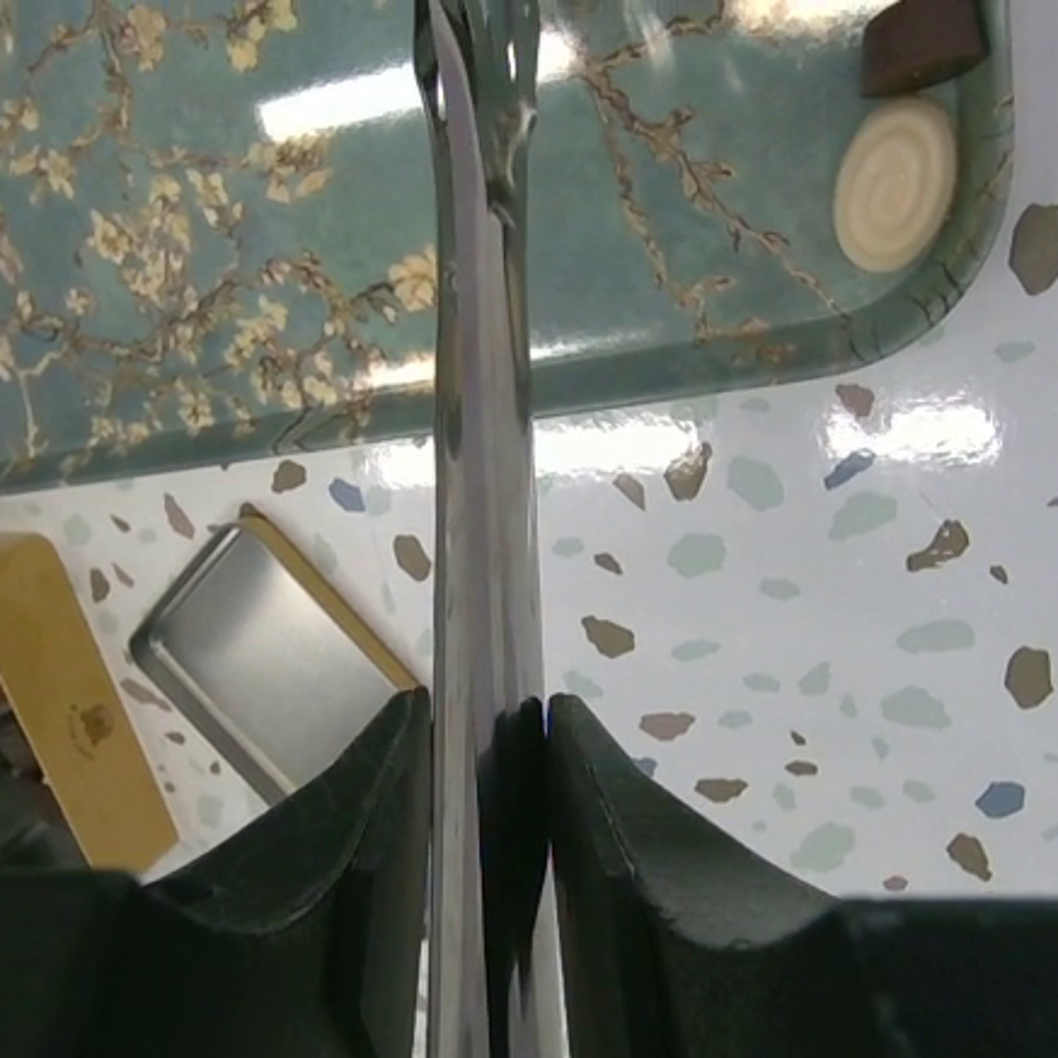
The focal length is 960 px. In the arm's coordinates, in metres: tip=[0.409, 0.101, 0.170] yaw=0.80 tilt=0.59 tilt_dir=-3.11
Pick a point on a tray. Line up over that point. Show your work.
Tray: at (100, 236)
Where the gripper would land: (729, 429)
Gap right in the image ≈ -0.224 m
Gap up in the image ≈ 0.044 m
Image right, in the arm's axes = (cos(yaw), sin(yaw)) = (cos(0.80), sin(0.80)) = (0.697, 0.717)
Image up, in the arm's axes = (-sin(yaw), cos(yaw)) = (-0.717, 0.697)
Move = gap right × image right + gap up × image up = -0.224 × (0.697, 0.717) + 0.044 × (-0.717, 0.697) = (-0.188, -0.130) m
New position = tip + move = (0.409, 0.101) + (-0.188, -0.130) = (0.221, -0.029) m
Length of the move = √((-0.188)² + (-0.130)²) = 0.229 m
Lined up to begin with (within 0.02 m)? 0.229 ≥ 0.02, so no
